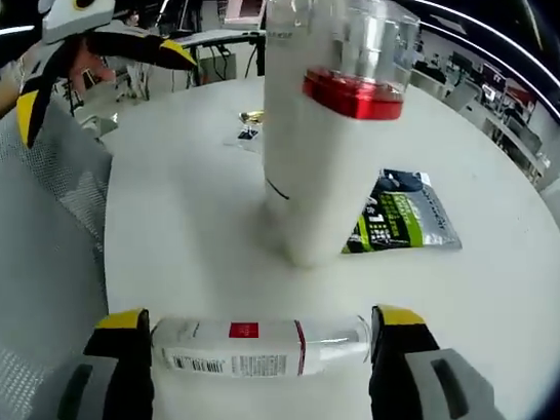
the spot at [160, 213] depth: 7.3 inches
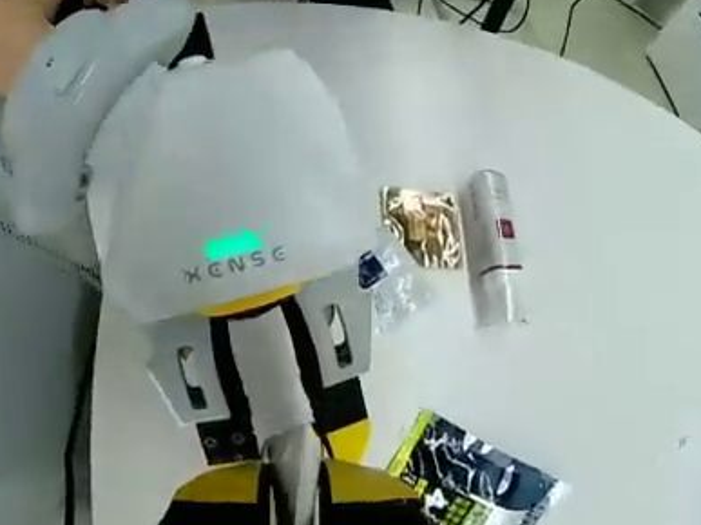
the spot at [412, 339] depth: 10.6 inches
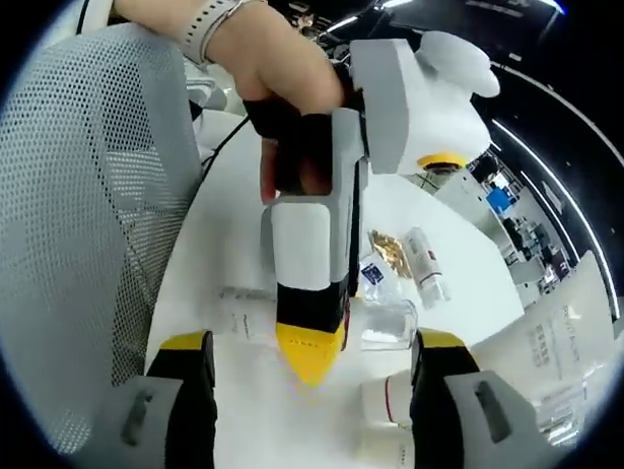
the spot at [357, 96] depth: 2.6 inches
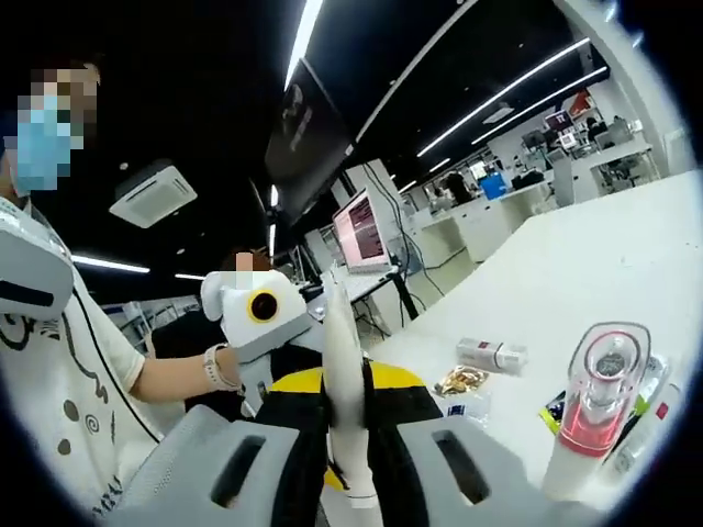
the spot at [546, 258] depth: 16.9 inches
